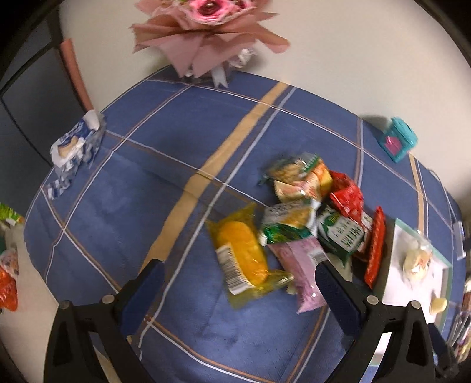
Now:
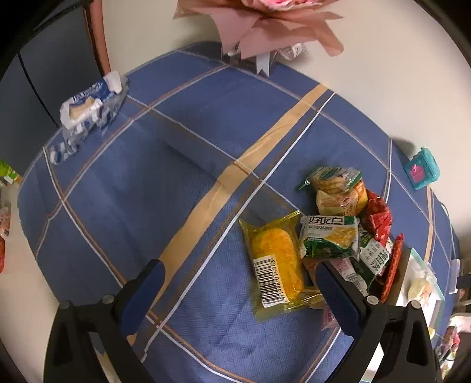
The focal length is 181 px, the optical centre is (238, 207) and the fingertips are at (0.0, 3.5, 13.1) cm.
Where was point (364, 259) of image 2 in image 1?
[333, 237]
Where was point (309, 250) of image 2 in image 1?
[269, 236]
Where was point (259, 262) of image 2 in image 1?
[219, 252]
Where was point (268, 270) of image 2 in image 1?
[227, 258]
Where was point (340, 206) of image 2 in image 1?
[298, 191]
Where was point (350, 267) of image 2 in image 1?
[316, 247]
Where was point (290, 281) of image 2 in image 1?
[249, 266]
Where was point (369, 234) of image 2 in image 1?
[337, 212]
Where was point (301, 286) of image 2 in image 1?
[265, 271]
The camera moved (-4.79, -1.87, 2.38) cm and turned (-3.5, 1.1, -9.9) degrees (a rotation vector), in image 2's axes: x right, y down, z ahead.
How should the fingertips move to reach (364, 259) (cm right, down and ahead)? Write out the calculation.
Same point in image 1: (333, 237)
Lens distortion: too large to triangulate
Depth by eye ≈ 16.9 cm
Right of the camera ≈ 15.0 cm
Down from the camera ≈ 6.2 cm
From the fingertips = (right, down, depth) - fingertips = (15.0, 6.2, 16.9) - (0.0, 3.5, 13.1) = (15.0, 2.7, 3.8) cm
Between the fingers? no
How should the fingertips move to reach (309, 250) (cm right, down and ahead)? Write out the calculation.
Same point in image 1: (269, 236)
Lens distortion: too large to triangulate
Depth by eye ≈ 17.1 cm
Right of the camera ≈ 7.3 cm
Down from the camera ≈ 4.4 cm
From the fingertips = (right, down, depth) - fingertips = (7.3, 4.4, 17.1) - (0.0, 3.5, 13.1) = (7.3, 0.9, 4.0) cm
Between the fingers? no
